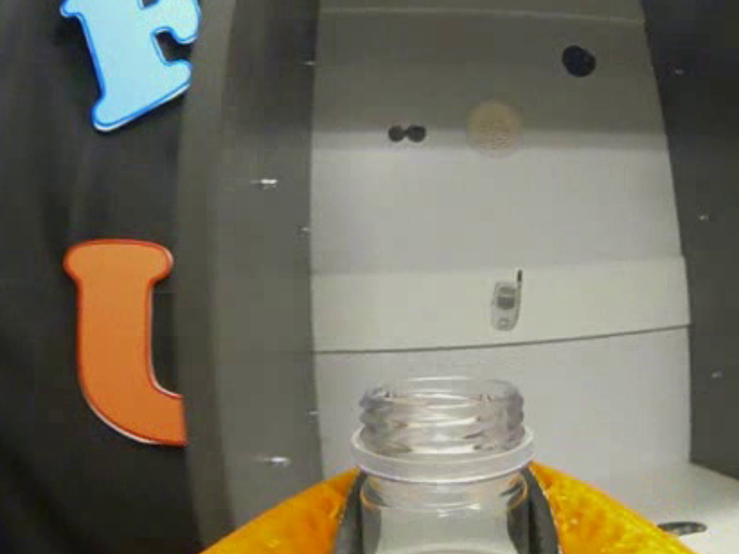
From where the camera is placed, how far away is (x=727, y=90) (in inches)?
14.75

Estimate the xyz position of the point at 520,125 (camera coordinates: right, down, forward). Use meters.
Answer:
(0.137, -0.157, 0.496)

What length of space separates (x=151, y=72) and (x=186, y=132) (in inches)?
25.41

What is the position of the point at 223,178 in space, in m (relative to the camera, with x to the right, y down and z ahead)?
(-0.058, -0.042, 0.220)

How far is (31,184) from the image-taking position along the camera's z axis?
703mm

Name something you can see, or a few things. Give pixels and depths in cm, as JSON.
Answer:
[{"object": "open cabinet", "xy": [493, 153], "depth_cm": 49.2}]

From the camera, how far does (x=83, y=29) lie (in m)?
0.749

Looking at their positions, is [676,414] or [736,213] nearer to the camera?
[736,213]

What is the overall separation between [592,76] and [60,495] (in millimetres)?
863

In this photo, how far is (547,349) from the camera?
0.474 metres

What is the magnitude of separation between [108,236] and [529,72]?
1.831 ft

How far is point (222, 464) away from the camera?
0.654 feet

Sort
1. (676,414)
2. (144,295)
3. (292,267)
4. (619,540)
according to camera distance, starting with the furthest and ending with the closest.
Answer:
(144,295)
(676,414)
(292,267)
(619,540)

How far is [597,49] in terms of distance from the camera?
19.93 inches

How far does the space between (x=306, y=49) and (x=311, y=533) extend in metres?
0.427

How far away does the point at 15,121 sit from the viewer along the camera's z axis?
2.332 ft

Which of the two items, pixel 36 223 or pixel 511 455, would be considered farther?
pixel 36 223

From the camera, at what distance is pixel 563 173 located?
49.0 cm
